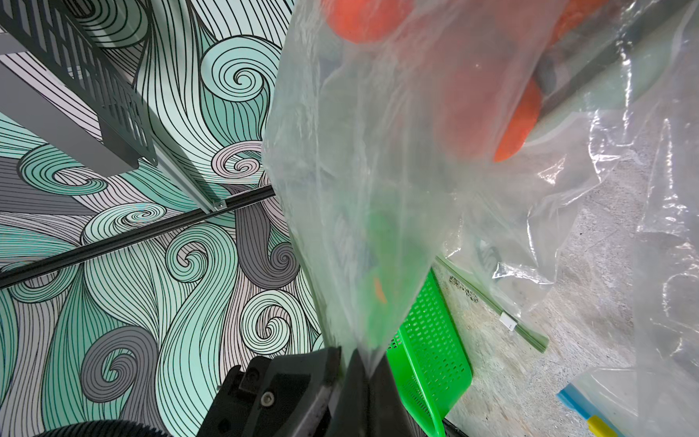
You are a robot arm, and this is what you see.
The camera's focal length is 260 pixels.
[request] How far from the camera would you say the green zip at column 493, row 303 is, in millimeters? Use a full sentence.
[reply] Seen from the camera, the green zip at column 493, row 303 lies at a depth of 301 millimeters.
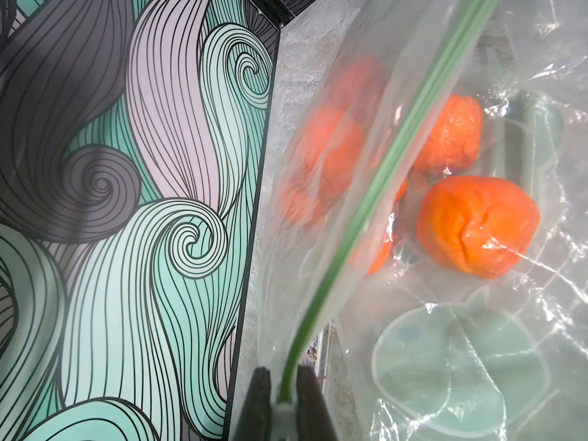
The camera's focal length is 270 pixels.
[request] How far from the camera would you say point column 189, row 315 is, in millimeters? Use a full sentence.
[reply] Seen from the camera, point column 189, row 315 lies at a depth of 397 millimeters.
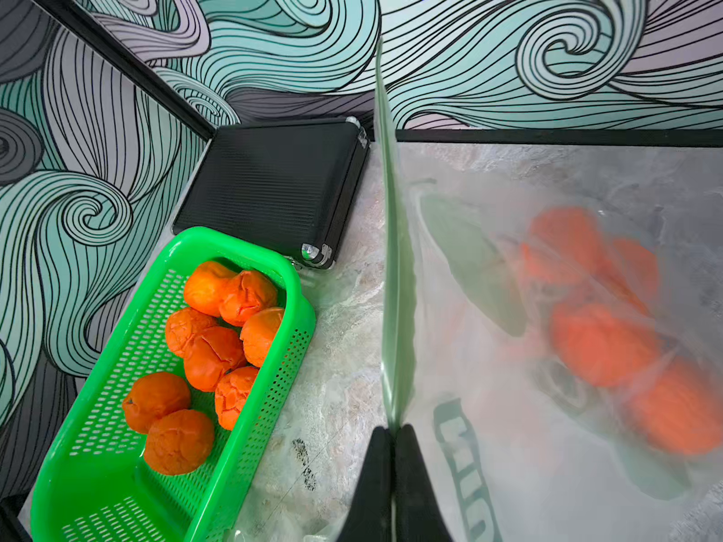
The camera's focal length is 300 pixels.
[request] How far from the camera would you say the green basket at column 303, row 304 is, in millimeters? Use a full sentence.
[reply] Seen from the camera, the green basket at column 303, row 304 lies at a depth of 358 millimeters.
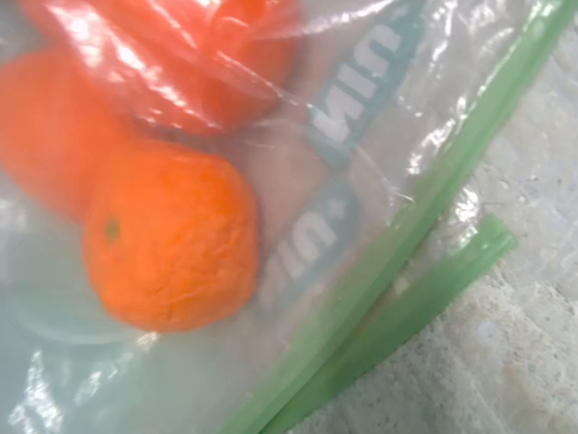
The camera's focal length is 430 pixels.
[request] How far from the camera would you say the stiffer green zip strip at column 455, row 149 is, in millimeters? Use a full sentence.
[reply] Seen from the camera, the stiffer green zip strip at column 455, row 149 lies at a depth of 139 millimeters.
